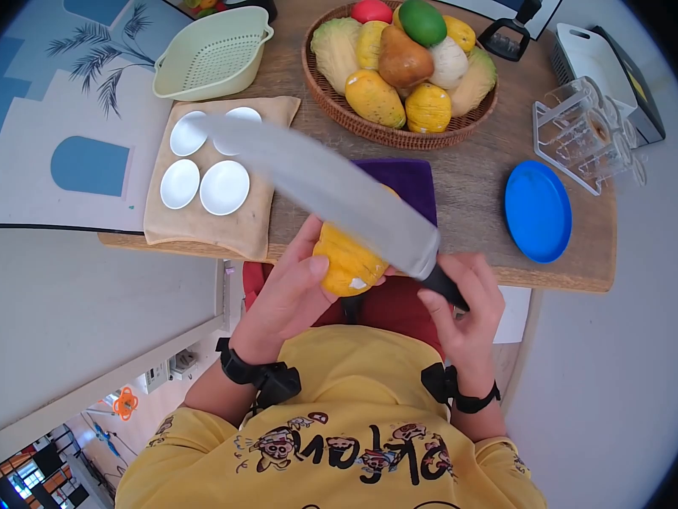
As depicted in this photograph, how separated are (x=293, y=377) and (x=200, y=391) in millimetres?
131

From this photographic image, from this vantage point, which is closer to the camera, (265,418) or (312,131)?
(265,418)

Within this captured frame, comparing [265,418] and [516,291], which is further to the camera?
[516,291]

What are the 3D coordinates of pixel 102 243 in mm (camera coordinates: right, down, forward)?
(-538, -34, 413)

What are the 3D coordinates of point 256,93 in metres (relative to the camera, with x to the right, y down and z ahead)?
(-0.146, -0.299, 0.396)

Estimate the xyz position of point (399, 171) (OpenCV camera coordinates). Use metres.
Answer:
(0.090, -0.124, 0.369)

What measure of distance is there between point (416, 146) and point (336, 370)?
13.51 inches

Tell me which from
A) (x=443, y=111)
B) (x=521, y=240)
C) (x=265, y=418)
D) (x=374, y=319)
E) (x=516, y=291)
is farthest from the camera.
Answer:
(x=516, y=291)

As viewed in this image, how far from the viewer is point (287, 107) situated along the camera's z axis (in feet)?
1.211

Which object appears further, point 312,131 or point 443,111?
point 312,131

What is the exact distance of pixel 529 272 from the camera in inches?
14.85

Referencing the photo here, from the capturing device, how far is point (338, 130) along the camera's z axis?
39.1cm

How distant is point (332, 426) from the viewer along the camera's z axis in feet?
0.735

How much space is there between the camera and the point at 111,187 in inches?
12.63

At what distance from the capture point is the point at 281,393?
241 millimetres

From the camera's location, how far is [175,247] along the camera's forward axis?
403 millimetres

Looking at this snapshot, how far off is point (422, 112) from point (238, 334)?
0.360 meters

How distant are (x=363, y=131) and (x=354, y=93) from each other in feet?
0.266

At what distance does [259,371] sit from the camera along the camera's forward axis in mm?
259

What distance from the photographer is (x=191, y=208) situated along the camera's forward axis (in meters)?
0.376

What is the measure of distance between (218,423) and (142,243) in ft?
1.244

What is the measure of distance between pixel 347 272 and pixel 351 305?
360 millimetres

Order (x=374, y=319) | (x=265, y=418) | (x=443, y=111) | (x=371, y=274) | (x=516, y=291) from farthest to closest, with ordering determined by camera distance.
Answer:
(x=516, y=291) > (x=374, y=319) > (x=443, y=111) > (x=265, y=418) > (x=371, y=274)
